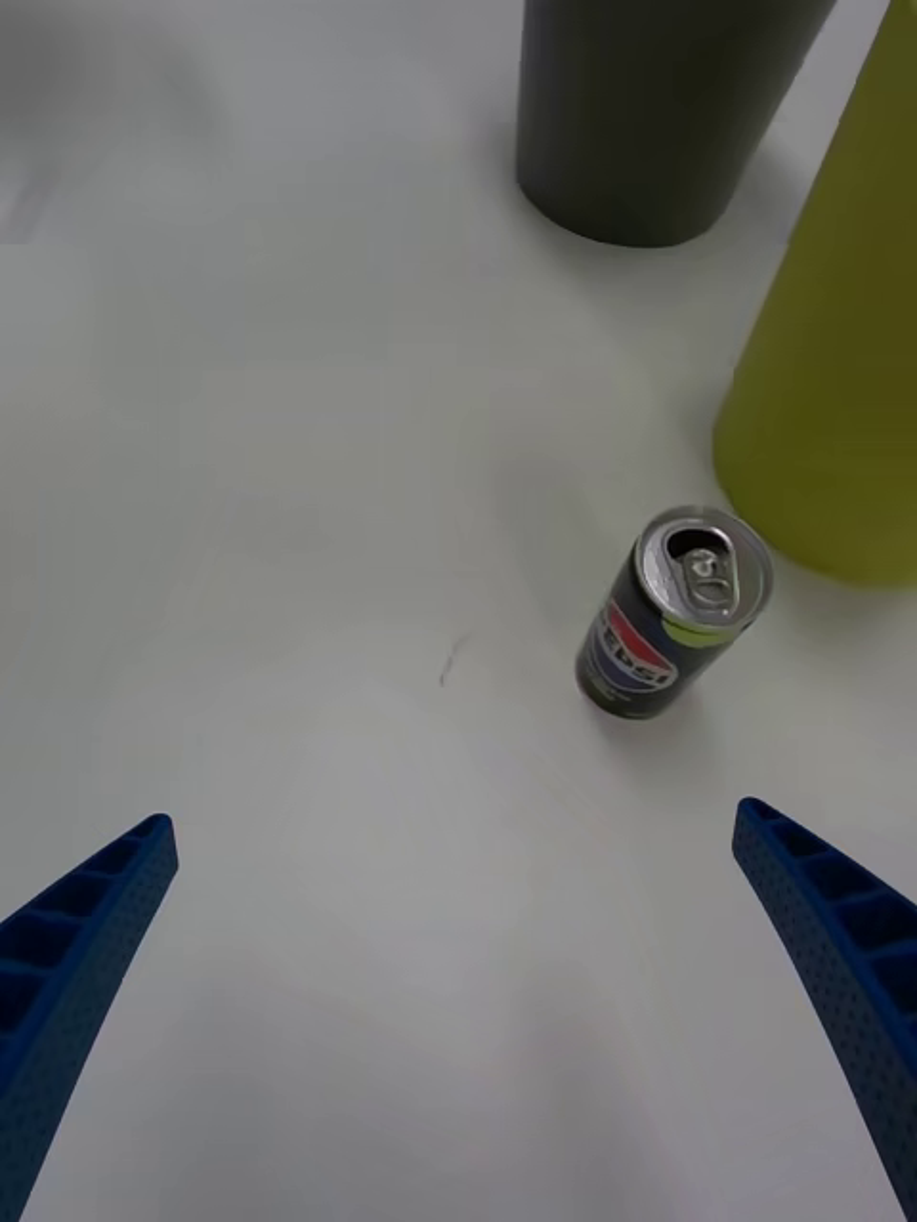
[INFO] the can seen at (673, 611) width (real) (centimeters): 4.8
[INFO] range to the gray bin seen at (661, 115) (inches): 16.7
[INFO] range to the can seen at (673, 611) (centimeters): 26.5
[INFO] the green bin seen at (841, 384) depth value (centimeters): 31.1
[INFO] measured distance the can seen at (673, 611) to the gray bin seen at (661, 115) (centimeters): 33.0
